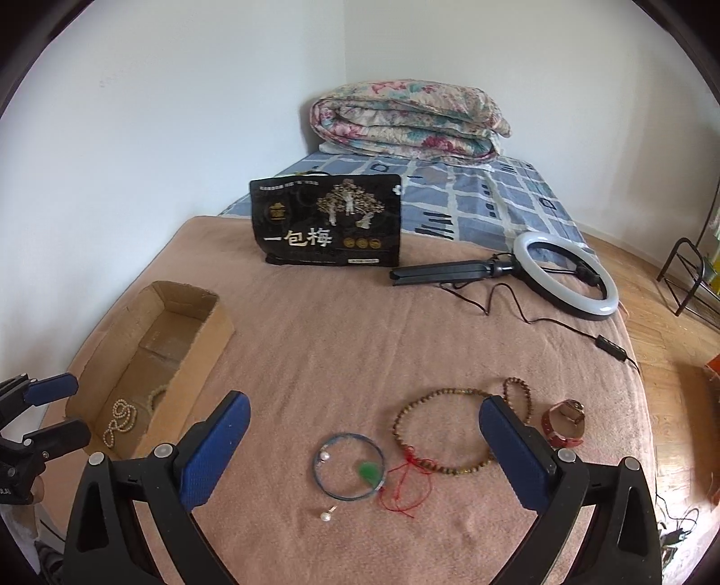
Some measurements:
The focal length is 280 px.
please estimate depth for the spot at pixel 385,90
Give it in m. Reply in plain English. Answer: The estimated depth of the spot at pixel 385,90 from the camera is 0.747 m.
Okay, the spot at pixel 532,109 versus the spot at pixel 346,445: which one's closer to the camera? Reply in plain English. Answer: Of the spot at pixel 346,445 and the spot at pixel 532,109, the one nearer the lens is the spot at pixel 346,445.
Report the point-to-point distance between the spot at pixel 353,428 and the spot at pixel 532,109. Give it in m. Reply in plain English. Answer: The actual distance between the spot at pixel 353,428 and the spot at pixel 532,109 is close to 1.582 m.
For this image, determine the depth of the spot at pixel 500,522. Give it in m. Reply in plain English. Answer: In this image, the depth of the spot at pixel 500,522 is roughly 0.185 m.
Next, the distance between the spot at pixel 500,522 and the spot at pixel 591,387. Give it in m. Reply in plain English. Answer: The spot at pixel 500,522 and the spot at pixel 591,387 sit about 0.226 m from each other.
